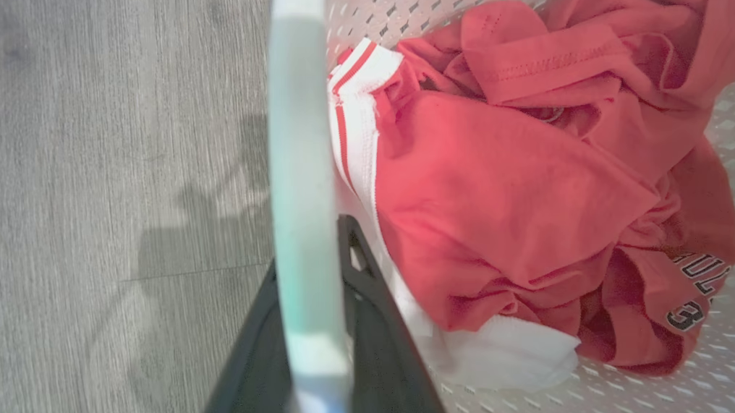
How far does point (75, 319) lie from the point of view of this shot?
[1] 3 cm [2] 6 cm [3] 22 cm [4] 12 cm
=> 3
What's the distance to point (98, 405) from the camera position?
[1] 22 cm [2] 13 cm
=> 1
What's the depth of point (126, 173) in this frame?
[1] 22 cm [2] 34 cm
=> 1
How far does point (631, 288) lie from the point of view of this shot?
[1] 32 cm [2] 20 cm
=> 2
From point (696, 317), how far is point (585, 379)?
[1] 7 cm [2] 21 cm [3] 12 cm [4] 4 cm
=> 1
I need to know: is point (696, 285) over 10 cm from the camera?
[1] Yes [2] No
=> 1
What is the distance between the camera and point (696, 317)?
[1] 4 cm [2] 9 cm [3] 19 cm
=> 3
